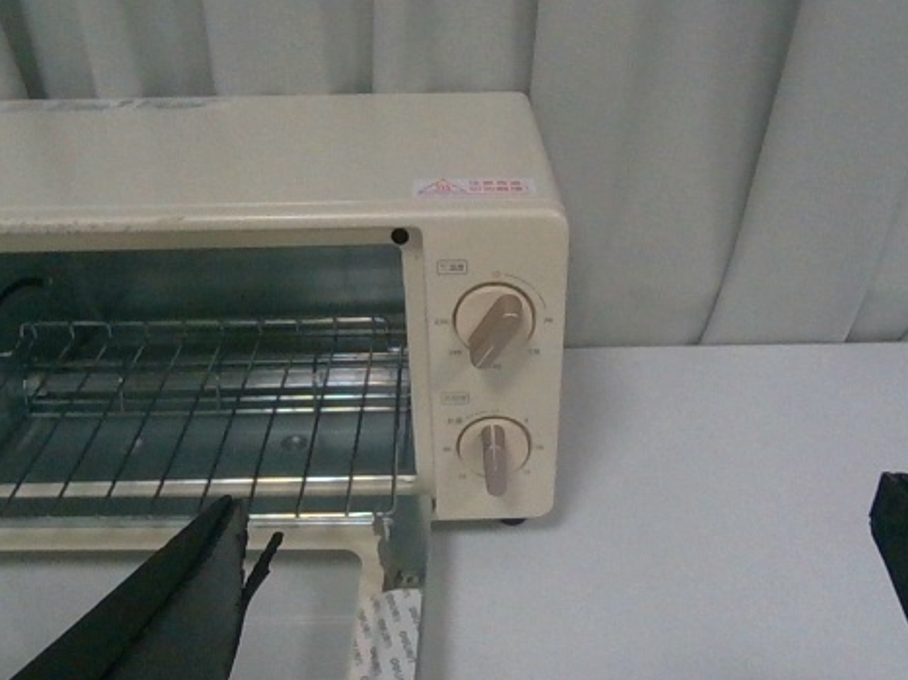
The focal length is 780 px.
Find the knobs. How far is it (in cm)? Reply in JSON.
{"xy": [495, 326], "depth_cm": 33.6}
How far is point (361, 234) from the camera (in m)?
0.333
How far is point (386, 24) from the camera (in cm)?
46.9
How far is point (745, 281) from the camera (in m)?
0.568
